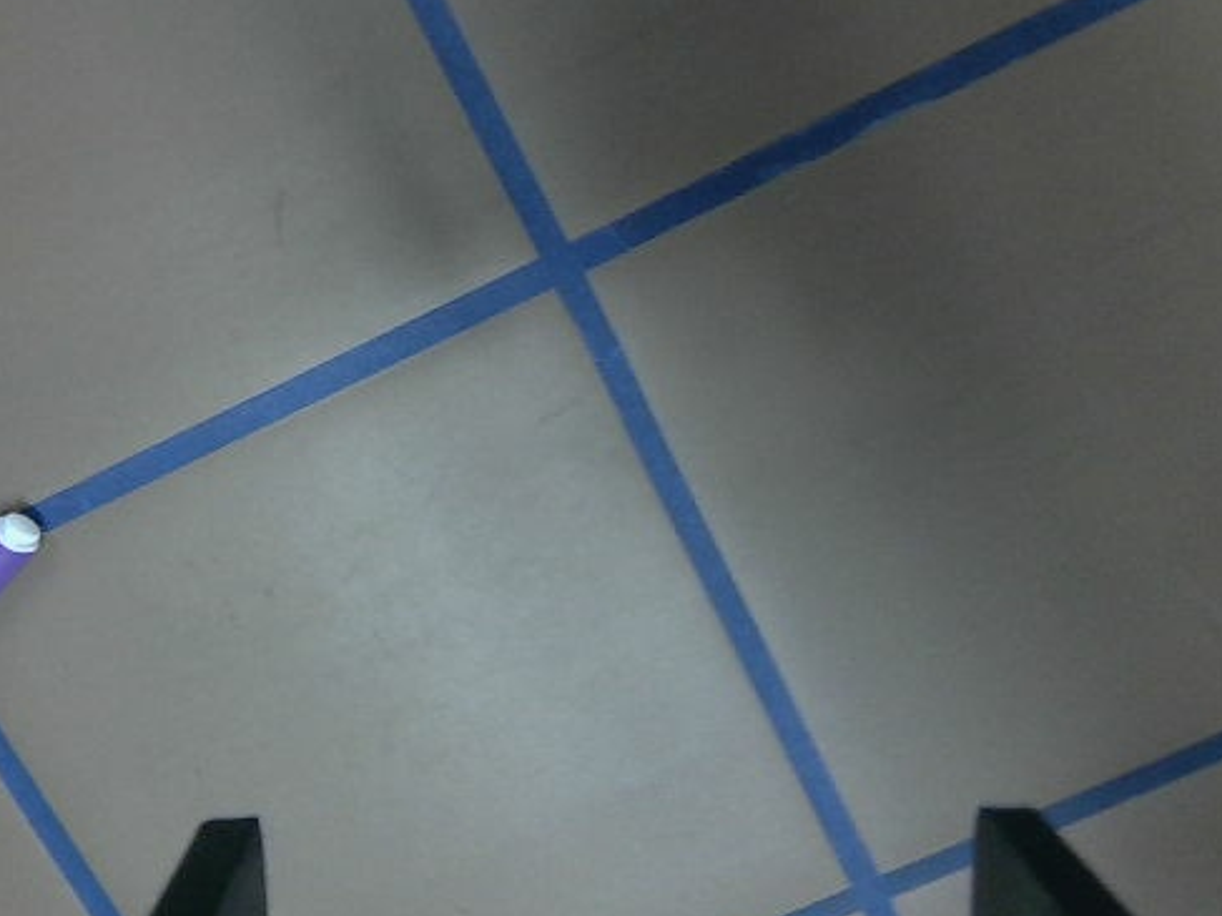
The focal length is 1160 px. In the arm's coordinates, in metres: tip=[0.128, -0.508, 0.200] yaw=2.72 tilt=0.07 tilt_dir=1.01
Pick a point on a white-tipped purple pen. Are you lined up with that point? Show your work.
White-tipped purple pen: at (3, 548)
Going straight down, the gripper lands at: (570, 484)
Offset right in the image ≈ -0.176 m
Offset up in the image ≈ -0.013 m
Image right, in the arm's axes = (cos(yaw), sin(yaw)) = (cos(2.72), sin(2.72)) = (-0.912, 0.409)
Image up, in the arm's axes = (-sin(yaw), cos(yaw)) = (-0.409, -0.912)
Move = offset right × image right + offset up × image up = -0.176 × (-0.912, 0.409) + (-0.013) × (-0.409, -0.912) = (0.166, -0.060) m
New position = tip + move = (0.128, -0.508) + (0.166, -0.060) = (0.294, -0.568) m
Distance to move = √(0.166² + (-0.060)²) = 0.177 m
Lined up (within 0.02 m)? 0.177 ≥ 0.02, so no
